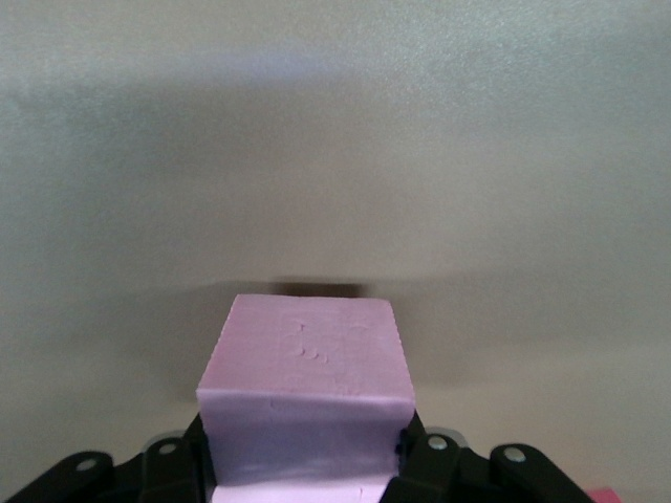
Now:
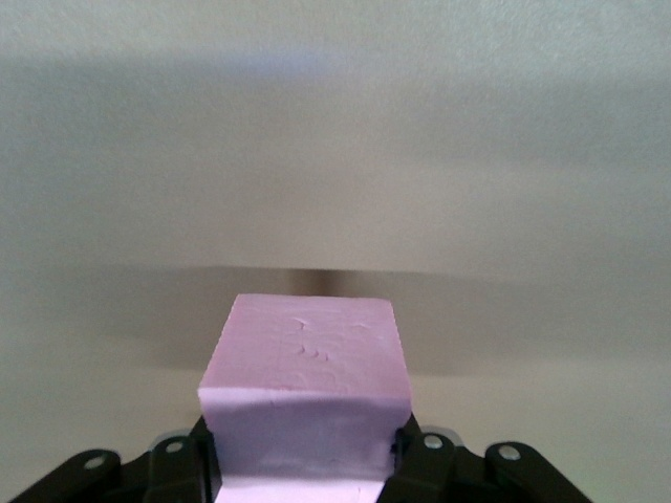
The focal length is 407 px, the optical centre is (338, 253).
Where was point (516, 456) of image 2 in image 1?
on the gripper
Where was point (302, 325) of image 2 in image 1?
moved
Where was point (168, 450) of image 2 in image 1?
on the gripper
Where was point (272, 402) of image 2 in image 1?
moved
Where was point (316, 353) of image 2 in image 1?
moved
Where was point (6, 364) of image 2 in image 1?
out of view
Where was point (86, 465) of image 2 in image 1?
on the gripper
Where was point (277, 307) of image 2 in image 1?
moved
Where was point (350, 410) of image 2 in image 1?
moved
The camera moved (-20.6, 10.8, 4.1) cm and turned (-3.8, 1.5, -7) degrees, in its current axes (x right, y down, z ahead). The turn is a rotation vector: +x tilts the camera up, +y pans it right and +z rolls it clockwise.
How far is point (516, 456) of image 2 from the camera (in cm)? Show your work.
Same point in image 1: it moves with the camera, so can't triangulate
Estimated depth ≈ 10.3 cm
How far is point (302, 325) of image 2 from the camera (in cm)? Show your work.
Same point in image 1: it moved, so can't triangulate
Estimated depth ≈ 14.6 cm
